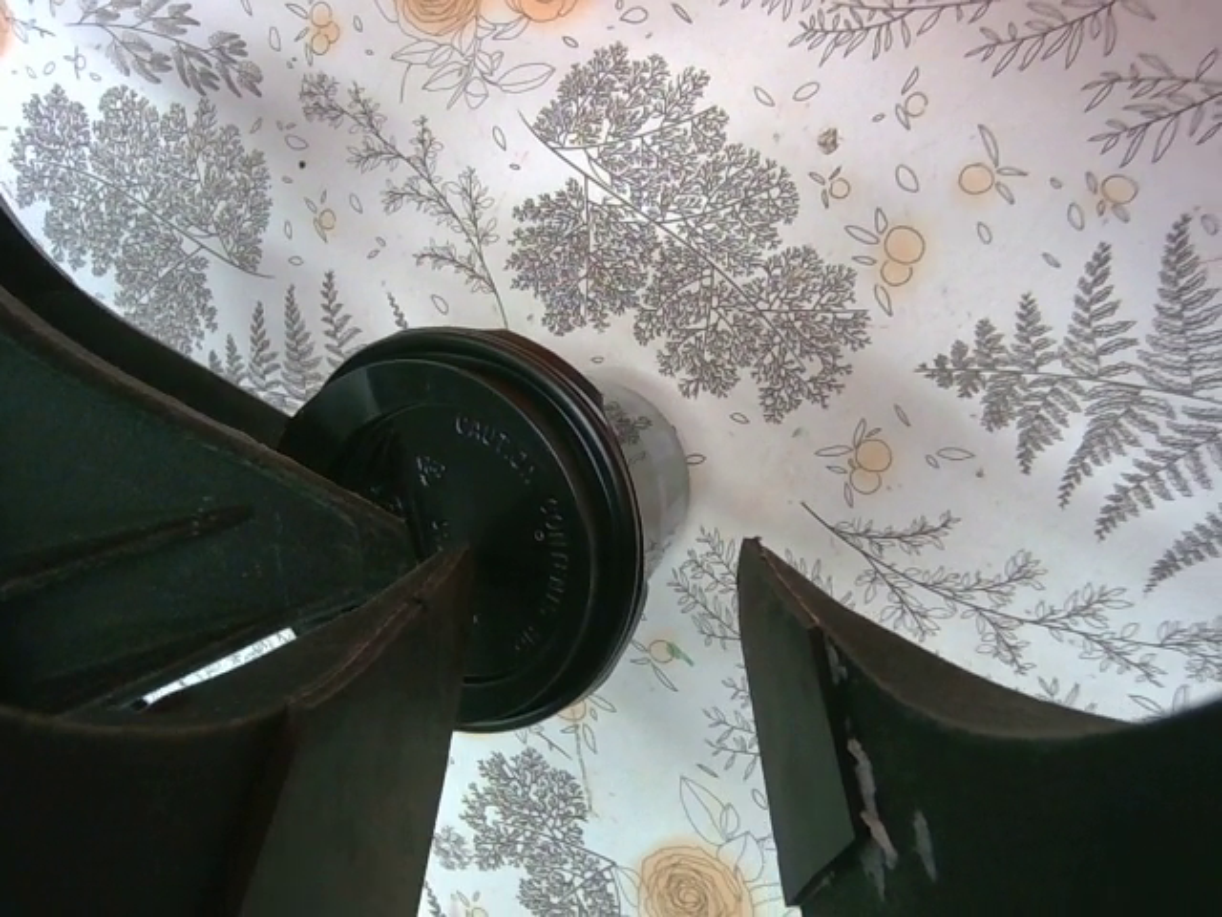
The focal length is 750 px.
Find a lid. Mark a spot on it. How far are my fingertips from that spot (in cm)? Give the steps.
Where the fingertips would meet: pixel (604, 563), depth ≈ 14.9 cm
Lid: pixel (468, 430), depth ≈ 14.7 cm
Ahead = object depth - fingertip depth = 14.7 - 14.9 = -0.2 cm
Right of the fingertips ≈ -2.7 cm
Down from the fingertips ≈ -2.6 cm
Distance = √(ahead² + right² + down²) = √((-0.2)² + (-2.7)² + (-2.6)²) = 3.8 cm
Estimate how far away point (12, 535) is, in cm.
11.4
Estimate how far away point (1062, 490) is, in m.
0.202
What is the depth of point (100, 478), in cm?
11.9
